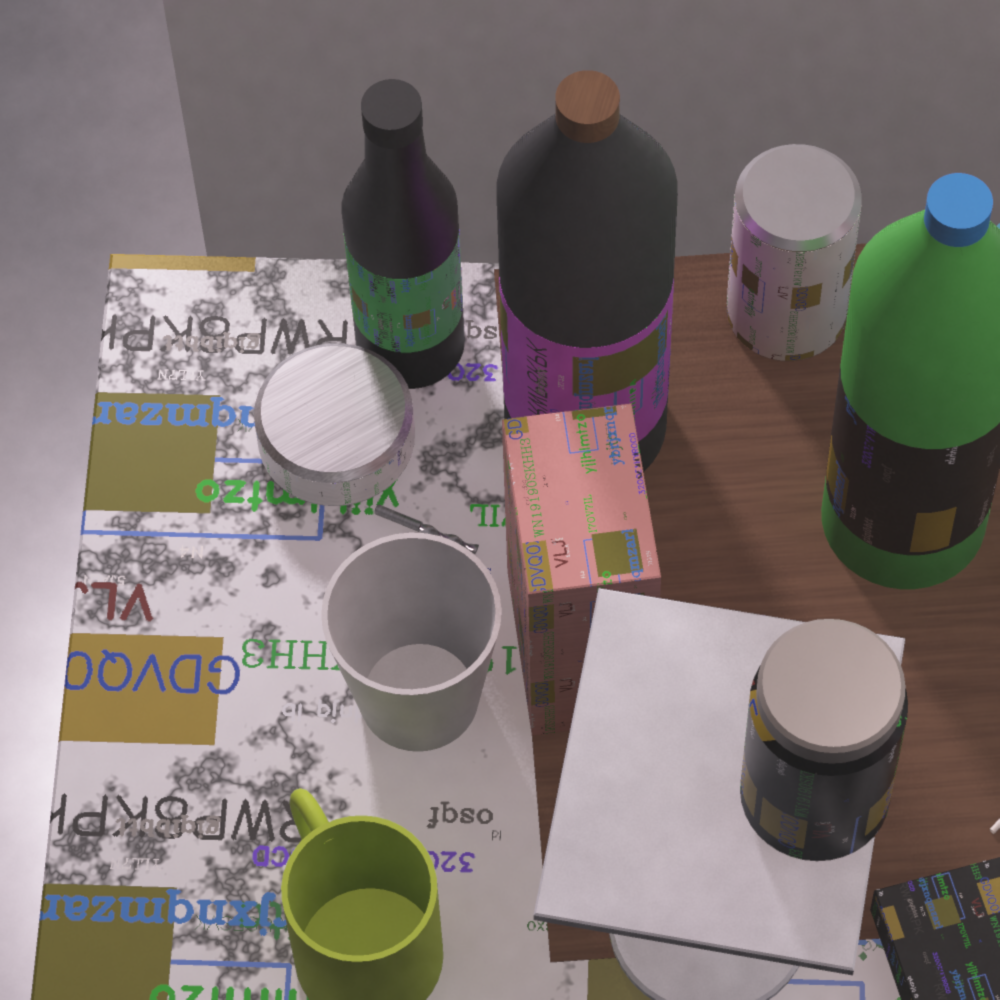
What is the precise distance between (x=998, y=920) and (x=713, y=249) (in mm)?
829

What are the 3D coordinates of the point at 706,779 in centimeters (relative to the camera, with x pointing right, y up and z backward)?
(9.4, -12.7, -162.0)

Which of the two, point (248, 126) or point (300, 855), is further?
point (248, 126)

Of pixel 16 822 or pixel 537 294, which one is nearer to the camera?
pixel 537 294

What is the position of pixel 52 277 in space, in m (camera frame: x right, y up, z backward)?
(-0.375, 0.187, -2.980)

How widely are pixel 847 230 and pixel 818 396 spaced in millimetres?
123

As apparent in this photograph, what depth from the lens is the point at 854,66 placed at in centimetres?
228.2

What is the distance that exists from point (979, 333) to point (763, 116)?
0.701 meters

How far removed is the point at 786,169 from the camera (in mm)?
1853

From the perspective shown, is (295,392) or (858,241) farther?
(858,241)

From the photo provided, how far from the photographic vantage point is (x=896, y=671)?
1.509 metres

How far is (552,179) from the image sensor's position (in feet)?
5.507

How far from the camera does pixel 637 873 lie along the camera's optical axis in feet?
5.246

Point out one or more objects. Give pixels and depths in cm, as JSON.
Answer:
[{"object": "mug", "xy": [360, 908], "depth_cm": 179.2}, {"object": "box", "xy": [571, 542], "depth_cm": 170.3}]

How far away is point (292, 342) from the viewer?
195.2cm

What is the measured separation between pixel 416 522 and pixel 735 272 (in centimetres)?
21.6

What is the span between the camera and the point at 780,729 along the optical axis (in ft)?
4.916

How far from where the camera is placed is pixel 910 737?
183.5 centimetres
